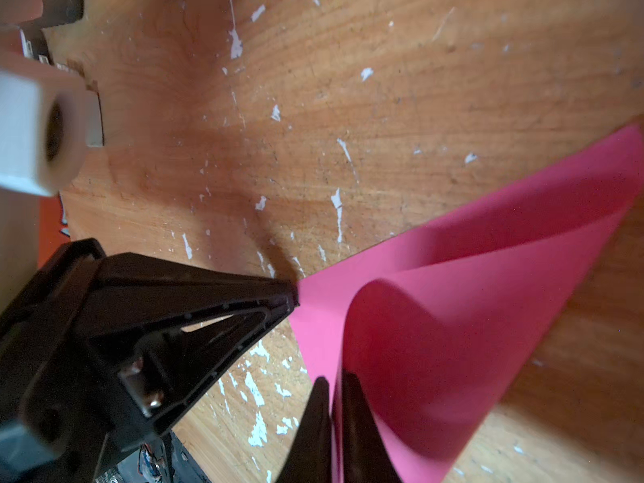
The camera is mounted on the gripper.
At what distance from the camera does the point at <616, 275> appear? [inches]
2.5 in
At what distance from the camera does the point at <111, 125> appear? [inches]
11.2 in
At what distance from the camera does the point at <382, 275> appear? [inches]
4.3 in
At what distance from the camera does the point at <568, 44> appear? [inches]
2.5 in
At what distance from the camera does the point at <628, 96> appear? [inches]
2.3 in
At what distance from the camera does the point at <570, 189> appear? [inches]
2.6 in
